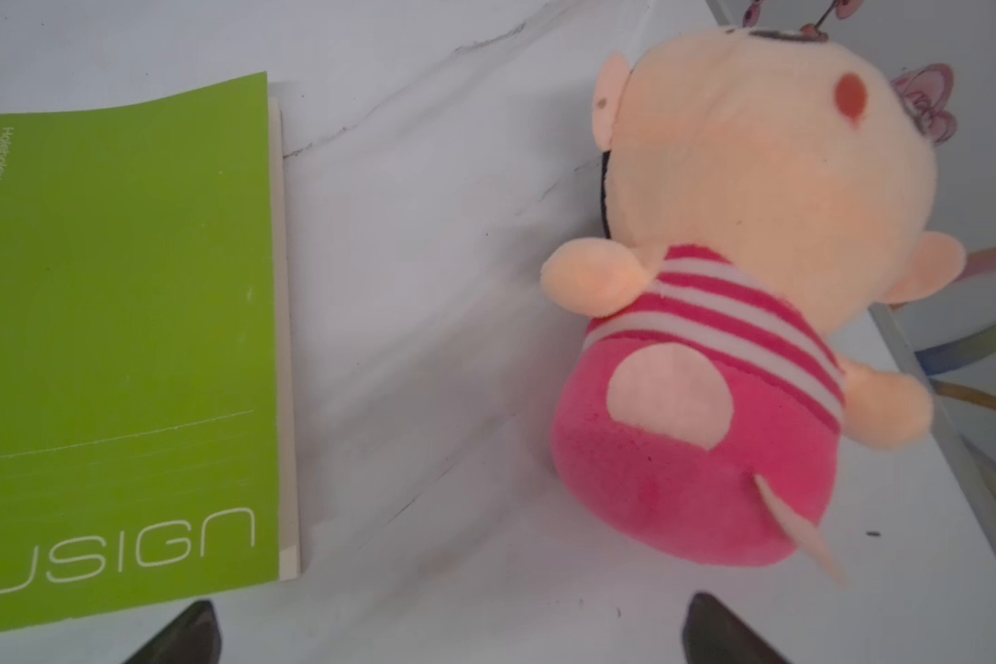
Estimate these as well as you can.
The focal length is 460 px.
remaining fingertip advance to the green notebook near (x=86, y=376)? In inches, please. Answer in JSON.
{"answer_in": 3.9}
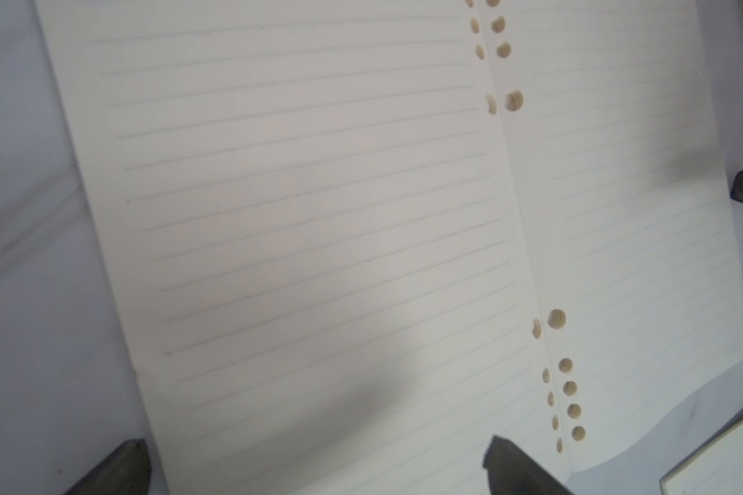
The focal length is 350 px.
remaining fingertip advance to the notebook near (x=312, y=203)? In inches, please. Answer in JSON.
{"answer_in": 1.8}
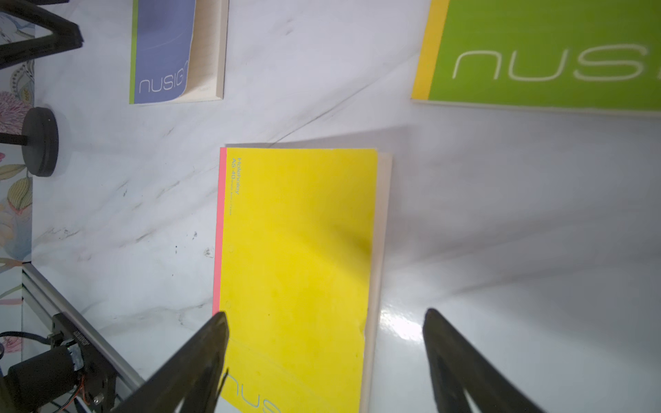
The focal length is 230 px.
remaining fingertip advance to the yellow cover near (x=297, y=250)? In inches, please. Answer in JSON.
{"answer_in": 2.8}
